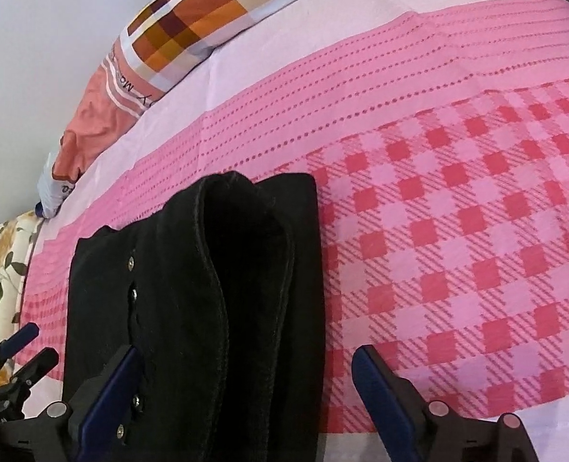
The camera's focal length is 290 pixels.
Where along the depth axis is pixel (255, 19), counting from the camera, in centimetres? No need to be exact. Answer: Roughly 34 cm from the viewpoint.
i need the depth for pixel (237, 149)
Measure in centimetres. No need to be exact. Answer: That's 23 cm.
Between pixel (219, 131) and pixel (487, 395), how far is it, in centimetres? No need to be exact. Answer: Close to 27 cm.
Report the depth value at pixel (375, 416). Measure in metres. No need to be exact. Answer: Its depth is about 0.08 m.
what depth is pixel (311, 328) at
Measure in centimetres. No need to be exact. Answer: That's 12 cm.
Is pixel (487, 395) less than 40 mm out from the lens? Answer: No.
